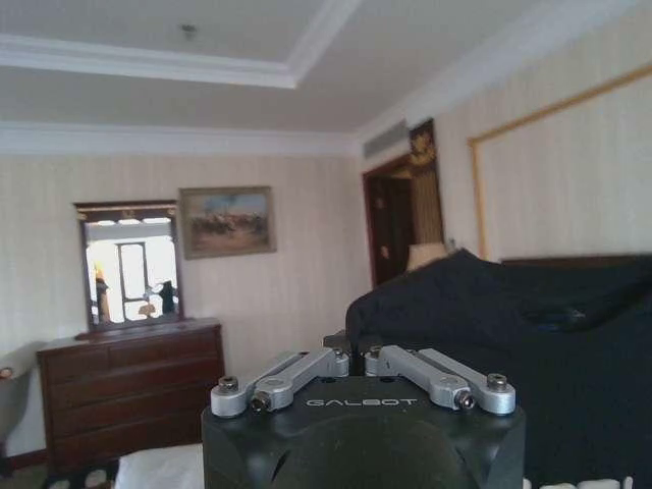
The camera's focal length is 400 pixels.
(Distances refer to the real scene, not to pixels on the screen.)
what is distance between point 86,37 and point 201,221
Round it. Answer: 1.6 m
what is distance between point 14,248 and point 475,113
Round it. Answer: 3.3 m
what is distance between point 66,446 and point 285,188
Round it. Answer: 2.5 m
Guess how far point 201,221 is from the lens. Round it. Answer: 3.3 m
